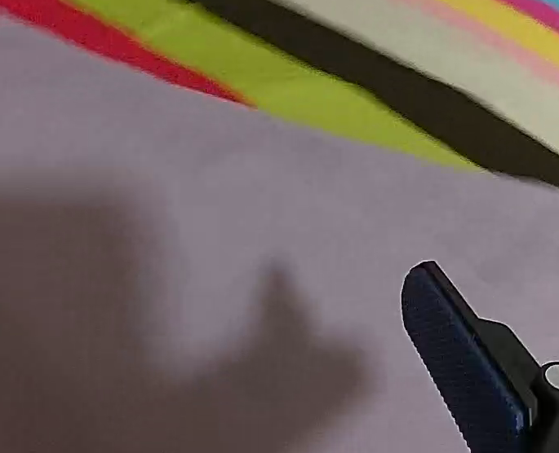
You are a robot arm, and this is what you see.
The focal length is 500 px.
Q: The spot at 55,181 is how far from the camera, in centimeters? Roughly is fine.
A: It's roughly 20 cm from the lens.
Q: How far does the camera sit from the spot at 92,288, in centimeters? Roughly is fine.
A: About 18 cm from the camera.
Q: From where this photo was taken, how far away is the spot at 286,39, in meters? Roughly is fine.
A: I'd say 0.27 m.
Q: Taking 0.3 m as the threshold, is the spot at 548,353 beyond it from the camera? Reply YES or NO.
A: NO.
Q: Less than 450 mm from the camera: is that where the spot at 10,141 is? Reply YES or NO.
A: YES.
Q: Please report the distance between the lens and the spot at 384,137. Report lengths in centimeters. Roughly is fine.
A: The spot at 384,137 sits about 24 cm away.
